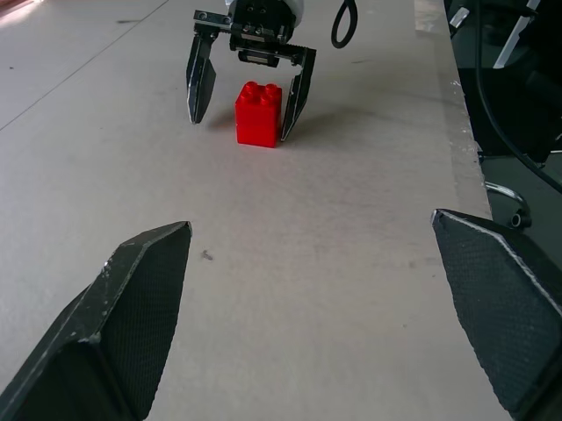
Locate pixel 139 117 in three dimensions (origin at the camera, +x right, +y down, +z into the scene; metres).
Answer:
(-0.121, -0.080, 0.296)

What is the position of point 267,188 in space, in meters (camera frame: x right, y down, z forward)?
(-0.010, -0.016, 0.243)

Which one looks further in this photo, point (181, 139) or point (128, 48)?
point (128, 48)

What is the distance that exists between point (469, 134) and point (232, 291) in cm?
24.2

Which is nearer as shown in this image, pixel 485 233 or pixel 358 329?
pixel 485 233

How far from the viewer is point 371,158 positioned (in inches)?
10.53

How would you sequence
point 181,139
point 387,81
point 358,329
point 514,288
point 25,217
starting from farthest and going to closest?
point 387,81 → point 181,139 → point 25,217 → point 358,329 → point 514,288

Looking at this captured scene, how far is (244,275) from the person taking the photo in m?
0.194

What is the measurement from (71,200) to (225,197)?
0.336ft

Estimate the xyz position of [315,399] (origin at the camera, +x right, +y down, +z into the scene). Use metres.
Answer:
(0.015, 0.083, 0.152)

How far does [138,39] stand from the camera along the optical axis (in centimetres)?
40.1

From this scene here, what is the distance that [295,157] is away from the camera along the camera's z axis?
0.266 meters

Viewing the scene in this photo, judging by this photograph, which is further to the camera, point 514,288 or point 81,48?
point 81,48

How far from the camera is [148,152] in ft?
0.871

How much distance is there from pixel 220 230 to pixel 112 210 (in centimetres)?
7.3

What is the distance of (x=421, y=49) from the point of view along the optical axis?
401 mm

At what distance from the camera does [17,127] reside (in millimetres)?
282

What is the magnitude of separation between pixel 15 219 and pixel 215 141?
0.471 feet

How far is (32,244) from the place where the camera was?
0.672 feet

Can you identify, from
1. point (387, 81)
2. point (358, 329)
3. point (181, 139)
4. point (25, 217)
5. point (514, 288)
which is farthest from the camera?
point (387, 81)

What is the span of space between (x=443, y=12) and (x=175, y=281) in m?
0.555

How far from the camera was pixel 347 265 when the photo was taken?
0.201 meters

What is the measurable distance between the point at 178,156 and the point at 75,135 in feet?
0.301
